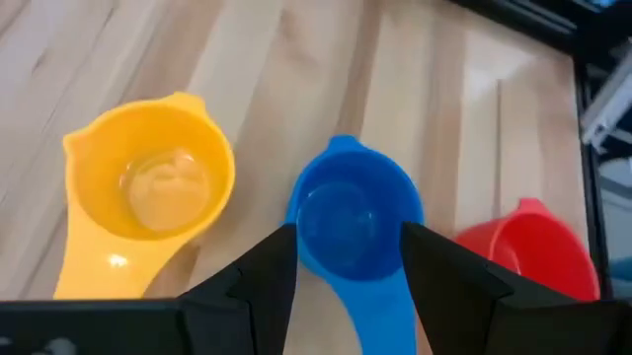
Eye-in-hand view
1. For someone standing across from the camera and looking straight back at it, is the yellow cup at (x=148, y=192) to the right or left of the red cup at (x=522, y=250)?
right
2. Which side of the blue cup at (x=357, y=217), right or left from the camera's view, can a gripper come in from sideways with no risk of bumping the red cup at (x=522, y=250)?
left
3. Split the photo with one vertical cut so the blue cup at (x=357, y=217) and the yellow cup at (x=148, y=192) land in different parts: is the blue cup at (x=357, y=217) in the right or left part?
right
4. Cropping slivers off the image's upper edge, which object is lost sooner, the yellow cup at (x=148, y=192) or the red cup at (x=522, y=250)?
the yellow cup
